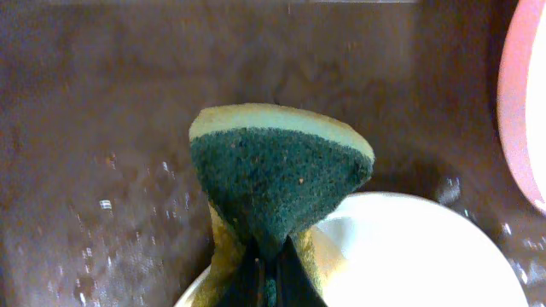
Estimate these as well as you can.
Q: From the camera, how far is pixel (380, 217)? Report lengths in centimeters. Number only.
A: 13.1
Q: From the camera, how far is pixel (510, 114)? Report lengths in centimeters. Number only.
A: 14.0
Q: From the camera, how far is pixel (122, 172)? Report lengths in centimeters. Number only.
A: 11.2
